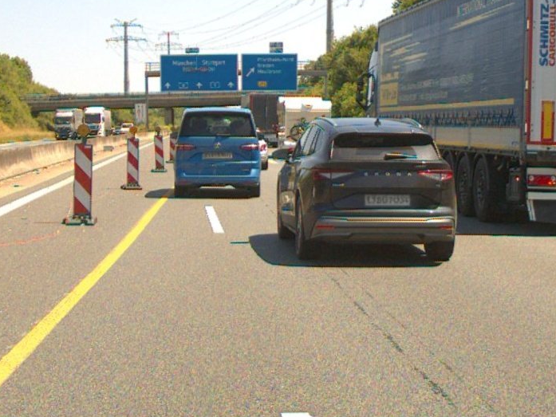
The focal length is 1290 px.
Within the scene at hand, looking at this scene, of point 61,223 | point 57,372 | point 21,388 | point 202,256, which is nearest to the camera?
point 21,388

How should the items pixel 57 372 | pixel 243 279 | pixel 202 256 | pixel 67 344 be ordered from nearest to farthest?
pixel 57 372 → pixel 67 344 → pixel 243 279 → pixel 202 256

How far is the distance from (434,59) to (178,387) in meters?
18.6

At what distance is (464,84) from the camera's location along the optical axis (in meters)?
22.9

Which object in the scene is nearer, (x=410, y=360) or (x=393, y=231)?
(x=410, y=360)

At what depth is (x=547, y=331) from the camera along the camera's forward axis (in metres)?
9.86

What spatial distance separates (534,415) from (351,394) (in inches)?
41.7

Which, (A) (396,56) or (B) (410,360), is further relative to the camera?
(A) (396,56)

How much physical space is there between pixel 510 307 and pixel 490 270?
2816mm

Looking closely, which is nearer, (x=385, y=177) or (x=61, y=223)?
(x=385, y=177)

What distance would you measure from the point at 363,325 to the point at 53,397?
322 centimetres

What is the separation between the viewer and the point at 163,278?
12.8m

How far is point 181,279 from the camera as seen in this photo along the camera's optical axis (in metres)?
12.9

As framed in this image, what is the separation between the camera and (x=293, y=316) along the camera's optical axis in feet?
34.4

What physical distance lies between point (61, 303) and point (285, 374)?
11.8 ft

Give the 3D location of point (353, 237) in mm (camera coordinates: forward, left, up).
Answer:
(13964, -821, -290)

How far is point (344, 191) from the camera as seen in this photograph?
551 inches

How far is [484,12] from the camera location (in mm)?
21447

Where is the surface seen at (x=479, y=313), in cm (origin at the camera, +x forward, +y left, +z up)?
(1068, -166, -83)

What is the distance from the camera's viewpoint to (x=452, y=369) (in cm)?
813

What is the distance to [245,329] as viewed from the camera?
9.73 metres

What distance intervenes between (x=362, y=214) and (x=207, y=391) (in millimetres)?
6570

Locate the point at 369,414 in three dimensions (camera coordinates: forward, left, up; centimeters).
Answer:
(707, -50, -106)
